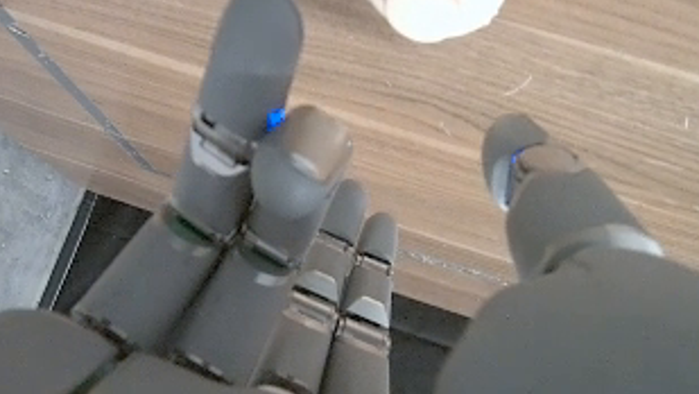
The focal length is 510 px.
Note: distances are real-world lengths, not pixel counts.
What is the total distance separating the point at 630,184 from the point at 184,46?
0.838 ft

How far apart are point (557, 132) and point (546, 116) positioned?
14 mm

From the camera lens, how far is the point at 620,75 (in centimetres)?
21.1

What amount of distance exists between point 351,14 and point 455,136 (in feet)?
0.321

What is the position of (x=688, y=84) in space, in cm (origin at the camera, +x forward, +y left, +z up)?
(20.4, -12.7, 3.7)

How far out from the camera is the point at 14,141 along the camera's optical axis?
0.667m

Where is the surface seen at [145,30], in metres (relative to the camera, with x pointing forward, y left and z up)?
(0.294, 0.116, 0.085)

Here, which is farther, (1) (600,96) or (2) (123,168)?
(2) (123,168)

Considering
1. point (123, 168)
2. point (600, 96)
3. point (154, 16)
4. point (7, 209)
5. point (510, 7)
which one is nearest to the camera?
point (510, 7)

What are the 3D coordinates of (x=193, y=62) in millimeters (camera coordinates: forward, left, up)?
(311, 95, 73)

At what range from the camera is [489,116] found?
0.265m

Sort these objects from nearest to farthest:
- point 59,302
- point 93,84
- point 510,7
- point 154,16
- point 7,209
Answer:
point 510,7 → point 154,16 → point 93,84 → point 7,209 → point 59,302

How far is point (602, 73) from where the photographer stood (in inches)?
8.42

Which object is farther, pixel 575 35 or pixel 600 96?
pixel 600 96

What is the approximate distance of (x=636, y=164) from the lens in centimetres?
26.1

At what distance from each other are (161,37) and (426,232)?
0.269 meters

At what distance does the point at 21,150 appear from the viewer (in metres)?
0.684

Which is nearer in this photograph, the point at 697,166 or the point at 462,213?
the point at 697,166

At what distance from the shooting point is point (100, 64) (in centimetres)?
35.6

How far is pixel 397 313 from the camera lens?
766mm

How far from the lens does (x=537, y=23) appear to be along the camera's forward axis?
0.658 ft

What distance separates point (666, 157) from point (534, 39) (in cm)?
9.5

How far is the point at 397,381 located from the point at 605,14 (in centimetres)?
62.8
